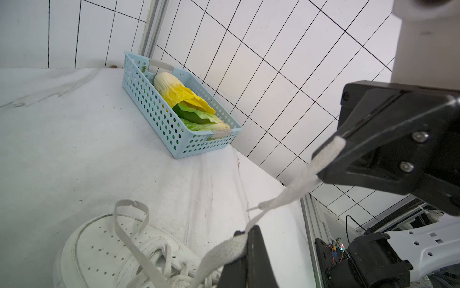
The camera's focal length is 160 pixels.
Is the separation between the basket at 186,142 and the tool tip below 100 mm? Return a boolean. False
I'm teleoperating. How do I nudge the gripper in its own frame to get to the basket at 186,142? Left by 104 mm; down by 54 mm; forward by 228 mm
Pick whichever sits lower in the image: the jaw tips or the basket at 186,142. The jaw tips
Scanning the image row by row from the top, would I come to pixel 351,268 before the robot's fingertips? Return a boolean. False
